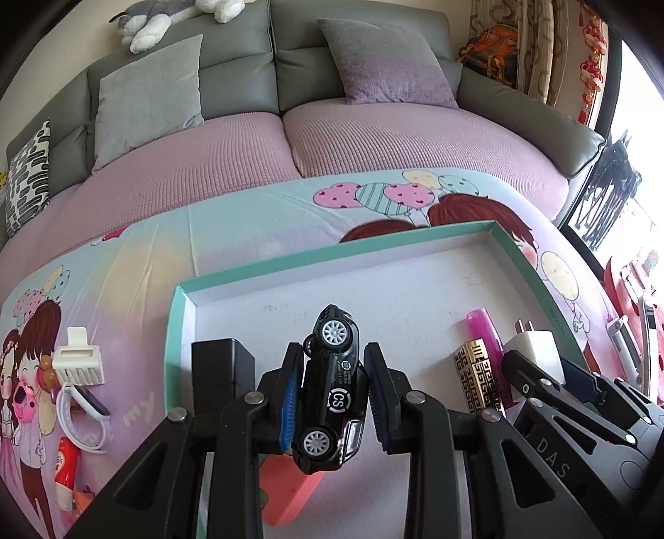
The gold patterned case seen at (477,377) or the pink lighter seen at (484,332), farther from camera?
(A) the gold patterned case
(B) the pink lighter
(B)

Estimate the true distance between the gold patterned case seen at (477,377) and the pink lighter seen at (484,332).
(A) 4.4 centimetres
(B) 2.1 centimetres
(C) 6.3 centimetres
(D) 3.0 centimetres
(A)

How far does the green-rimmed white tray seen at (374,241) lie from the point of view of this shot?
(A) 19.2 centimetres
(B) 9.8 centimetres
(A)

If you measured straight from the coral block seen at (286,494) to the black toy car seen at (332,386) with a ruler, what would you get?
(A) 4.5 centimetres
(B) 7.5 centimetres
(B)

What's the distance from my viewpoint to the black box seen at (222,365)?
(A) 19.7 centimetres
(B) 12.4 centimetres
(B)

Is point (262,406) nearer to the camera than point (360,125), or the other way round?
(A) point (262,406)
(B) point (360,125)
(A)

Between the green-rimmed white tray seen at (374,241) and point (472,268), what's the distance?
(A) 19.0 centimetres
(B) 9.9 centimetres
(B)

